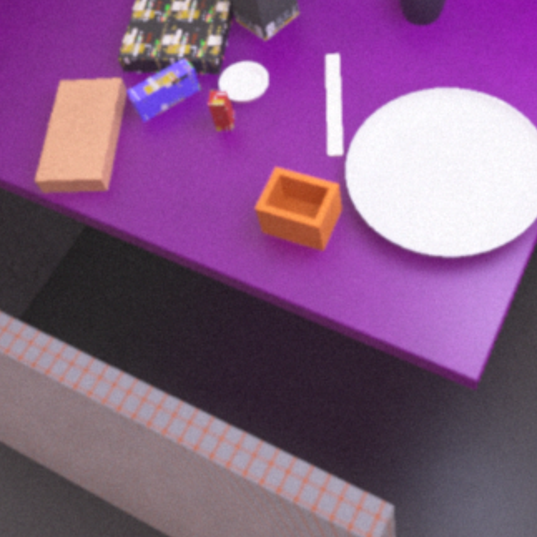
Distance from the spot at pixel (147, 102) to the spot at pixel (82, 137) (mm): 96 millimetres
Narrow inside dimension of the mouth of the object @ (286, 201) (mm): 45 millimetres
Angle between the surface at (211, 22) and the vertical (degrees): 90°
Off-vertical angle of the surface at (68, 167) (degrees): 90°
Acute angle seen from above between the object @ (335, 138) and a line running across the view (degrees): 89°
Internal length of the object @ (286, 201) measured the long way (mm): 64 millimetres
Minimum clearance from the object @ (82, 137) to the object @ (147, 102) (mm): 18 millimetres
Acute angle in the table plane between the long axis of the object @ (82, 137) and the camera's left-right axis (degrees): 87°
